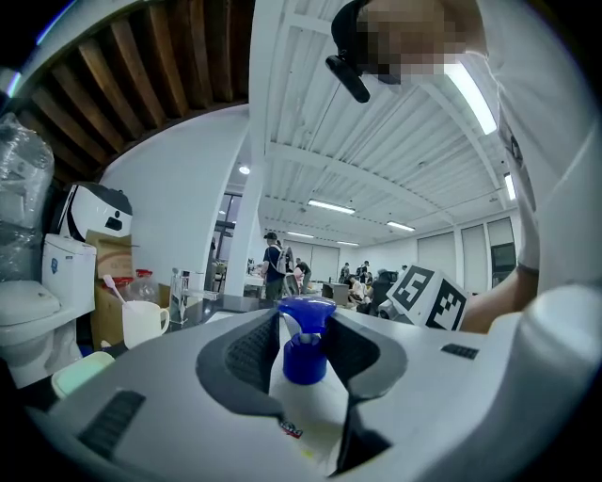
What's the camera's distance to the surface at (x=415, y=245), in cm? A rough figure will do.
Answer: That's 409 centimeters.
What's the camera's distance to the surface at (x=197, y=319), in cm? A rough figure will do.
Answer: That's 39 centimeters.
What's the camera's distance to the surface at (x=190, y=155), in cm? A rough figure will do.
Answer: That's 105 centimeters.
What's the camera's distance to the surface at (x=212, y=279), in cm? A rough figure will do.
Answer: That's 173 centimeters.
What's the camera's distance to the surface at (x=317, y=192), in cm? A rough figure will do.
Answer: That's 323 centimeters.
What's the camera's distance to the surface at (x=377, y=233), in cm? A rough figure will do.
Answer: That's 470 centimeters.
